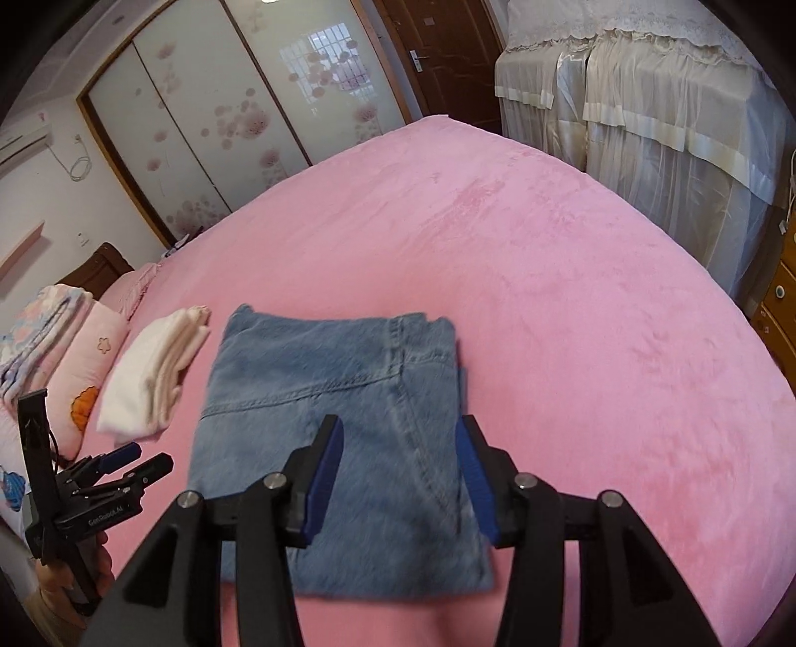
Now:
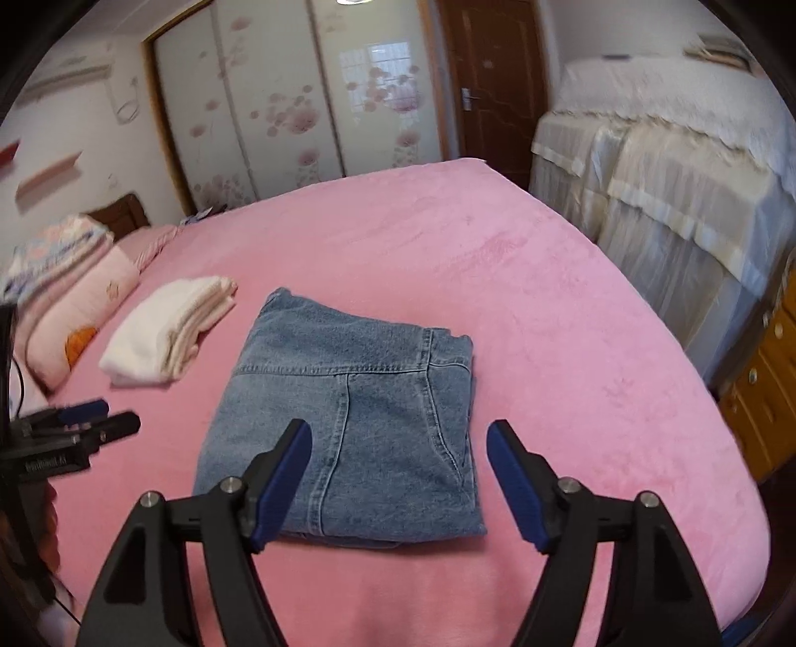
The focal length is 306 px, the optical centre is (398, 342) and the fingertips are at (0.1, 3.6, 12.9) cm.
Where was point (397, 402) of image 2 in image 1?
[366, 425]
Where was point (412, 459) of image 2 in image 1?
[391, 498]
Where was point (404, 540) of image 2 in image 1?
[390, 604]
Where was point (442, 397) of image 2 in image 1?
[422, 407]
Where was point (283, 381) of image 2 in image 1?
[245, 418]
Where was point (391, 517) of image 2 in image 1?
[371, 578]
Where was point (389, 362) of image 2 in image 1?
[354, 372]
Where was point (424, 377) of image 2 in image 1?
[396, 384]
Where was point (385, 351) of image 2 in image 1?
[348, 359]
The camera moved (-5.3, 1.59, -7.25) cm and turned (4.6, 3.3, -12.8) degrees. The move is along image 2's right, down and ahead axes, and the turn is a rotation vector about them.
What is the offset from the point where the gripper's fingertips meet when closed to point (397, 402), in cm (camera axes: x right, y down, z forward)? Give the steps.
In image 1: (366, 425)
Lens distortion: small
With the camera's turn undone = (366, 425) rotated by (-4.6, -3.3, 12.8) degrees = (326, 441)
Shift in x = 326 - 397 = -71 px
Pixels from centre = 326 - 398 = -72 px
Depth = (focal length × move right - pixels from centre × move ahead) / shift = (306 × (-5.3) - (-72) × (-7.25)) / (-71) = (-1621.8 - 522) / (-71) = -2143.8 / (-71) = 30.2 cm
Right of the camera = (x - centre x) × depth / focal length = (397 - 398) × 30.2 / 306 = -0.1 cm
Down from the camera = (y - centre y) × depth / focal length = (402 - 342) × 30.2 / 306 = 5.9 cm
Offset = (right, down, depth) - fingertips = (-0.1, 5.9, 30.2) - (0.1, 3.6, 12.9) = (-0.2, 2.3, 17.3) cm
Between the fingers? no
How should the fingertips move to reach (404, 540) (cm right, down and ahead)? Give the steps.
In image 1: (390, 604)
Lens distortion: too large to triangulate
Depth by eye ≈ 19.7 cm
Right of the camera ≈ 0.5 cm
Down from the camera ≈ 14.9 cm
Offset = (right, down, depth) - fingertips = (0.5, 14.9, 19.7) - (0.1, 3.6, 12.9) = (0.4, 11.3, 6.8) cm
Between the fingers? no
